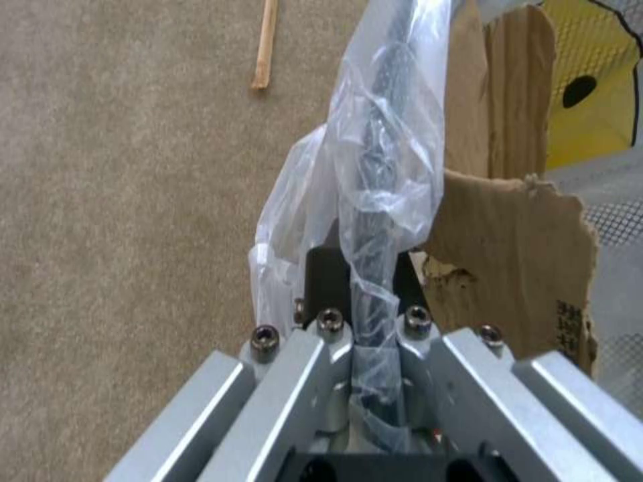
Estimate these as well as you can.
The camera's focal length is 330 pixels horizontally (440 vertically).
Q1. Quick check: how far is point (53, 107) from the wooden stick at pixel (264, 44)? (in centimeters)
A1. ~28.4 cm

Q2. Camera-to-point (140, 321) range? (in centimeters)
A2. ~35.2 cm

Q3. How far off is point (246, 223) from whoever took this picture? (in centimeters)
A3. ~40.6 cm

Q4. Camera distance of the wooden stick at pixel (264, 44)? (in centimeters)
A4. ~48.3 cm

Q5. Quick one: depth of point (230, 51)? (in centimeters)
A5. ~48.5 cm

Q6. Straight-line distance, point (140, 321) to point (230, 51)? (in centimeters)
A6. ~31.4 cm

